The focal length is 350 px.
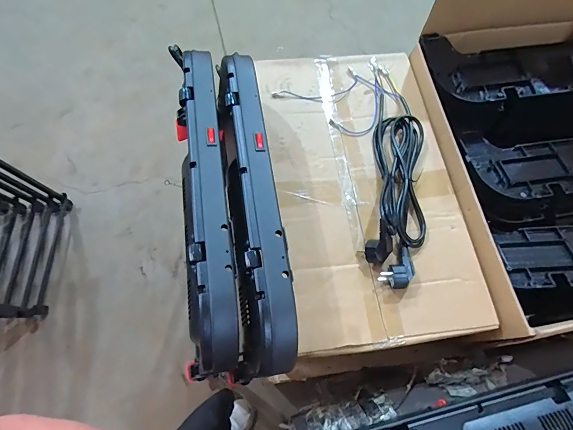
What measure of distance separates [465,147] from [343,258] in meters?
0.33

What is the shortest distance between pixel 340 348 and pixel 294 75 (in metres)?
0.50

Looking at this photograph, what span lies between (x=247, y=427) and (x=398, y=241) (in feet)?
3.29

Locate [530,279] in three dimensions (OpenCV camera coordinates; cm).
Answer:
(40.5, 10.6, 57.4)

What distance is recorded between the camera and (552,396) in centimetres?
49.4

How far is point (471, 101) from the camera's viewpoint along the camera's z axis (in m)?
0.64

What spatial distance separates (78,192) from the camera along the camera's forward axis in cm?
153.7

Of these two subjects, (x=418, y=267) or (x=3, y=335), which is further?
(x=3, y=335)

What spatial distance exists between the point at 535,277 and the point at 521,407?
20.7cm

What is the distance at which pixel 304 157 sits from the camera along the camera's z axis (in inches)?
23.79

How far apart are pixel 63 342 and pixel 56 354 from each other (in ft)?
0.16

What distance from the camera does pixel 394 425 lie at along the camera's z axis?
0.48 meters

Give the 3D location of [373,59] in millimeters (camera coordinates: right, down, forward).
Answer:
(172, -308, 684)

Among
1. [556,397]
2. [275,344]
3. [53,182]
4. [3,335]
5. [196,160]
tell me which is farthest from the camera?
[53,182]

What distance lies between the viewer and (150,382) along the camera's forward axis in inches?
50.79

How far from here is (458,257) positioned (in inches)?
21.58

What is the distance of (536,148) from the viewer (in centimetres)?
65.7

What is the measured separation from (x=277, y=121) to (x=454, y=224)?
0.35 m

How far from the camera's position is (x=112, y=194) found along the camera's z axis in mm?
1576

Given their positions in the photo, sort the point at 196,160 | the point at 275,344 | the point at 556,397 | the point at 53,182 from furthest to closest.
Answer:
the point at 53,182 → the point at 556,397 → the point at 196,160 → the point at 275,344

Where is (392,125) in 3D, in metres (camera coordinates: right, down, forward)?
(0.192, -0.162, 0.628)

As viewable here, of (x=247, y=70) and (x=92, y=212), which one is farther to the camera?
(x=92, y=212)

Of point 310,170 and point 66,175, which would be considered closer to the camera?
point 310,170
